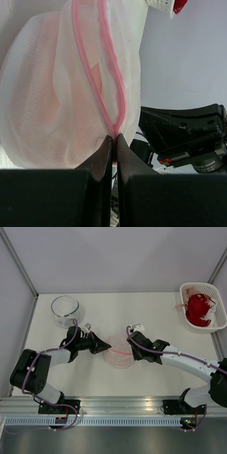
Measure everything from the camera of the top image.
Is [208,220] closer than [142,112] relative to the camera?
Yes

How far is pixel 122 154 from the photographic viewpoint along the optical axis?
98 mm

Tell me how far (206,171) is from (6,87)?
10.42 inches

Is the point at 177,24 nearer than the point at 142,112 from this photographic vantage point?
No

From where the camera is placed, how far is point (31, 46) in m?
0.153

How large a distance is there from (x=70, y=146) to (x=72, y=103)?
1.47 inches

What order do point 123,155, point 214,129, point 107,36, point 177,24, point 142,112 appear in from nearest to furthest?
point 123,155 < point 107,36 < point 214,129 < point 142,112 < point 177,24

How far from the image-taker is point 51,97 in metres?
0.162

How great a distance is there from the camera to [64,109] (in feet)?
0.520

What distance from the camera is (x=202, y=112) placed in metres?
0.246

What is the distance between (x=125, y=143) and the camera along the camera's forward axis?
4.61 inches

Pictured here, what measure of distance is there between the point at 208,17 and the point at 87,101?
663 mm

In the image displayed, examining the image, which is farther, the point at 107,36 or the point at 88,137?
the point at 88,137

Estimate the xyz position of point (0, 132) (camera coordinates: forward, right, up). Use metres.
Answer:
(0.152, -0.093, -0.015)

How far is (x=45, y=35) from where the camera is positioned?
15.8 centimetres

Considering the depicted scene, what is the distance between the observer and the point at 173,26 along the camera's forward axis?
0.666 metres

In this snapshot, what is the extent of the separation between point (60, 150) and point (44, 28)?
104 millimetres

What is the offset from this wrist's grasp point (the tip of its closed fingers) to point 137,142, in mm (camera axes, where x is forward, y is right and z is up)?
(397, 69, -68)

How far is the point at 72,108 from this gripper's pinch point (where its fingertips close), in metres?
0.044

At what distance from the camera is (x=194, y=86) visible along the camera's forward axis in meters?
0.723

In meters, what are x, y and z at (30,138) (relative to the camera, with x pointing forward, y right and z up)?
(0.157, -0.070, -0.021)

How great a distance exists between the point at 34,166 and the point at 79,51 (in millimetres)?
105

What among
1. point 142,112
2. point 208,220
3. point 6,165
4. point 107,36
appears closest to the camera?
point 208,220

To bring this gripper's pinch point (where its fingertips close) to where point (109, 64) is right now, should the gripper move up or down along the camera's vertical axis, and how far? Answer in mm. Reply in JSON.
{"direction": "up", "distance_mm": 57}

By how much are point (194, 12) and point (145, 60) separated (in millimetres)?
230

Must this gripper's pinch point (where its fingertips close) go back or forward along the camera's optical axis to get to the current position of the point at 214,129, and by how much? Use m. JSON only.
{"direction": "forward", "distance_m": 0.070}

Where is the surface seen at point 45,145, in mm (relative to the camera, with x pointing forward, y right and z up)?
(159, -58, -27)
